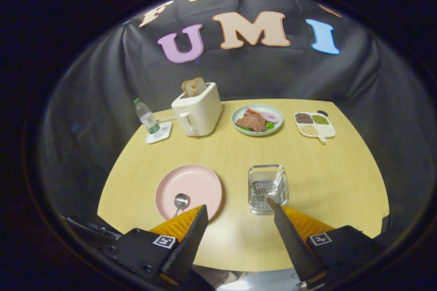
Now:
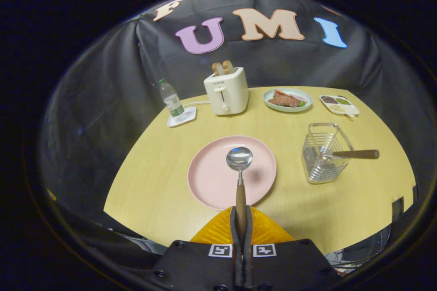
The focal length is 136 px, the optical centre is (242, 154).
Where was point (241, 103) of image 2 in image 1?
[208, 126]
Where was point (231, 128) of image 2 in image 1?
[196, 151]
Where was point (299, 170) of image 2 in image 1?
[245, 201]
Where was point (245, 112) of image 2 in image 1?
[212, 134]
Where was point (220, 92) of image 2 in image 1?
[185, 117]
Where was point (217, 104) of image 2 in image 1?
[185, 127]
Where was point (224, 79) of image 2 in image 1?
[188, 104]
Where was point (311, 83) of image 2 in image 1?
[292, 96]
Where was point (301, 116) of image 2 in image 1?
[266, 140]
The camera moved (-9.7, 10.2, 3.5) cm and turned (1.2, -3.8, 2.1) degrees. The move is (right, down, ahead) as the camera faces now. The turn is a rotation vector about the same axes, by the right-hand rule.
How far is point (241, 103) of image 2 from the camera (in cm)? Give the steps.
Same point in image 1: (208, 126)
Lens distortion: too large to triangulate
Estimated depth ≈ 45.7 cm
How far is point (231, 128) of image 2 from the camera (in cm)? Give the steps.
Same point in image 1: (196, 151)
Lens distortion: too large to triangulate
Estimated depth ≈ 44.1 cm
